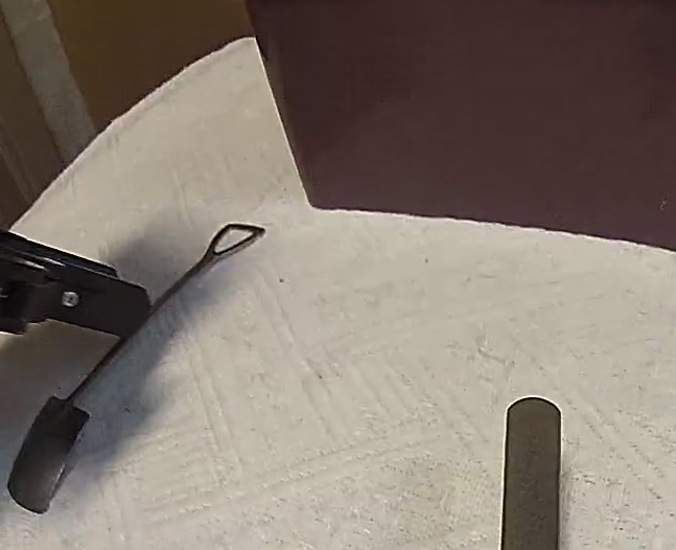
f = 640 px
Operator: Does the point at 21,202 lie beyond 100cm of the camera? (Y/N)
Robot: N
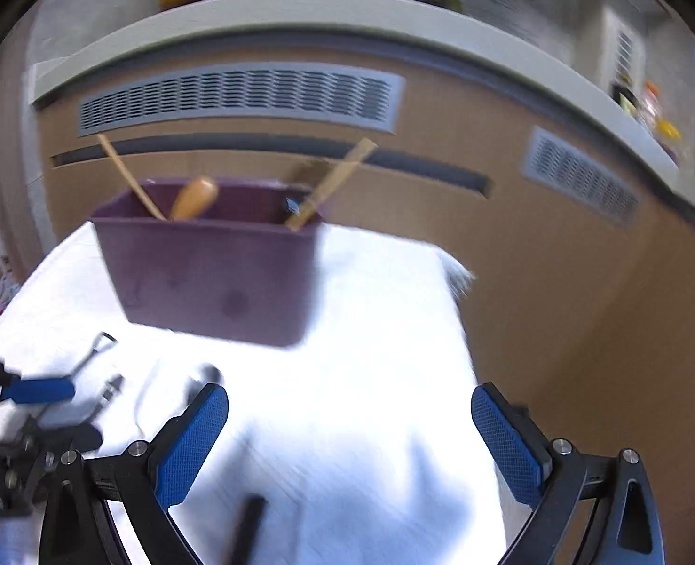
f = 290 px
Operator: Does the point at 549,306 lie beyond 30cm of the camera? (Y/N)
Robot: Y
